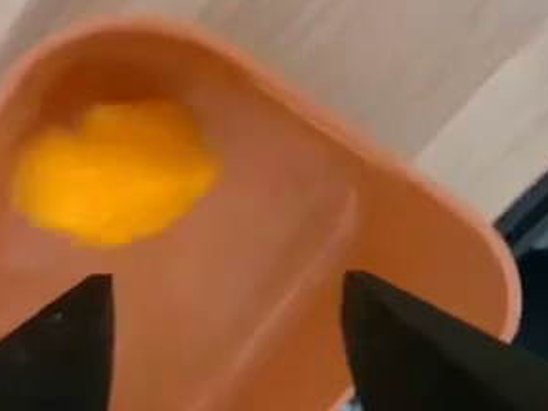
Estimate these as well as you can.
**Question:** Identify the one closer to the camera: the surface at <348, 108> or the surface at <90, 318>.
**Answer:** surface at <90, 318>

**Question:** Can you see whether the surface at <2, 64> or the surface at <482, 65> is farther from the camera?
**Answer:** surface at <482, 65>

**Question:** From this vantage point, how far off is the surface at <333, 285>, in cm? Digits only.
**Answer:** 24.3

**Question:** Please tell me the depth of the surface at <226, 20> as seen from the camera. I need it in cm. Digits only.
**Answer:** 21.3

